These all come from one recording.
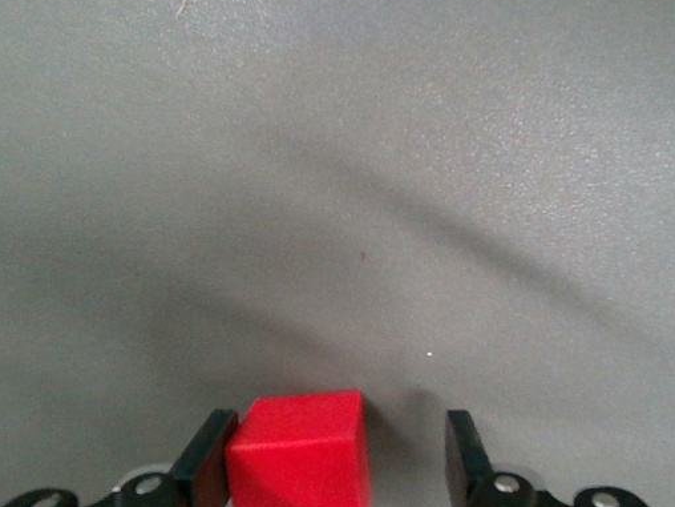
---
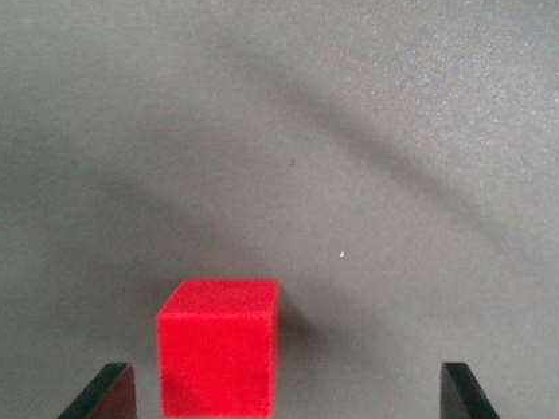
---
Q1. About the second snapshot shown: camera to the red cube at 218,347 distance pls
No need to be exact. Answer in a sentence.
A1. The distance between the lens and the red cube at 218,347 is 15 cm.

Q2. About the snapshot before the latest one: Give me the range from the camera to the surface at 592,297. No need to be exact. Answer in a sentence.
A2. The estimated depth of the surface at 592,297 from the camera is 16 cm.

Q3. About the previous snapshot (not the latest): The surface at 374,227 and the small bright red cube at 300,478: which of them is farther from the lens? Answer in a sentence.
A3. Of the pair the surface at 374,227 and the small bright red cube at 300,478, the one farther out is the surface at 374,227.

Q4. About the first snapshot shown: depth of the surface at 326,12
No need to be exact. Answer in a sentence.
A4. The depth of the surface at 326,12 is 16 cm.

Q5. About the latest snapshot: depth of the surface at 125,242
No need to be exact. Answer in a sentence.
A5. The distance from the camera to the surface at 125,242 is 19 cm.

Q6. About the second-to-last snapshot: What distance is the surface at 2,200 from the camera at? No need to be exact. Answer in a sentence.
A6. From where the picture was taken, the surface at 2,200 is about 17 cm away.

